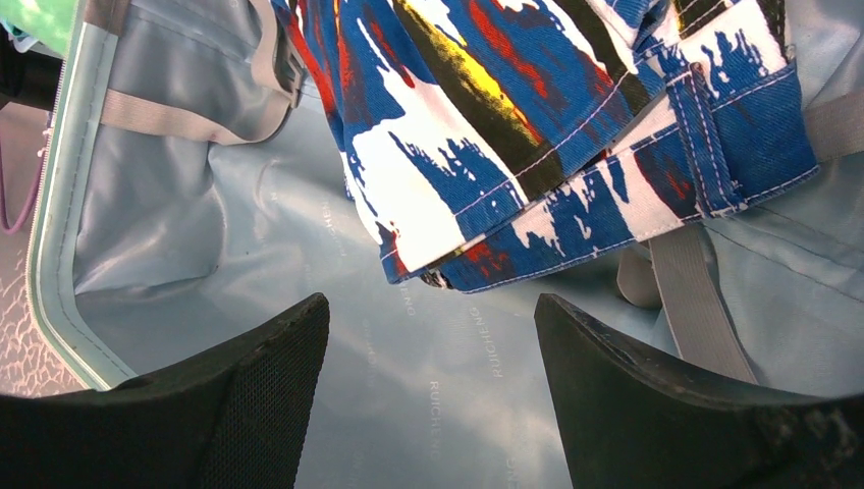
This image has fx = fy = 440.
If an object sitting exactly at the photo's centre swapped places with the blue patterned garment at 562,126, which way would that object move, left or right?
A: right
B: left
A: right
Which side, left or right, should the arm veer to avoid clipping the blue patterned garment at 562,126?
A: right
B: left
B: left
